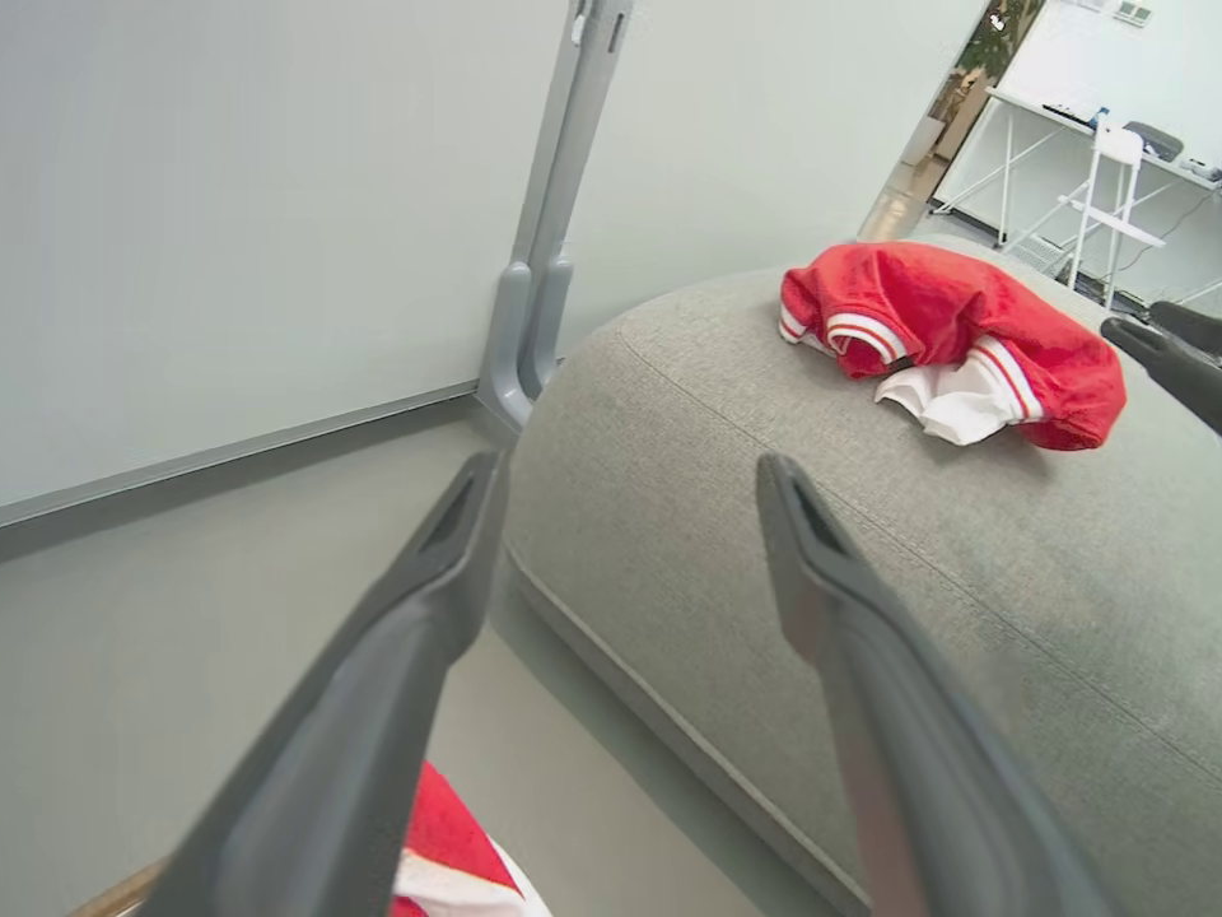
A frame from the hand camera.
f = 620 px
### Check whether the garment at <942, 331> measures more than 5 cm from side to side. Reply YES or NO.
YES.

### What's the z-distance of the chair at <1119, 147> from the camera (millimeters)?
Depth: 2580 mm.

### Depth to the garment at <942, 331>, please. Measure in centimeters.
The camera is 41.0 cm from the garment at <942, 331>.

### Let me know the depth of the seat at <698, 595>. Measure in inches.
Estimated at 16.2 in.

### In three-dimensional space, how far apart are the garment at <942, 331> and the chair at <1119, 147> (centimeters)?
~314.8 cm

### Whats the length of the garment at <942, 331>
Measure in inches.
I make the garment at <942, 331> about 8.5 in.

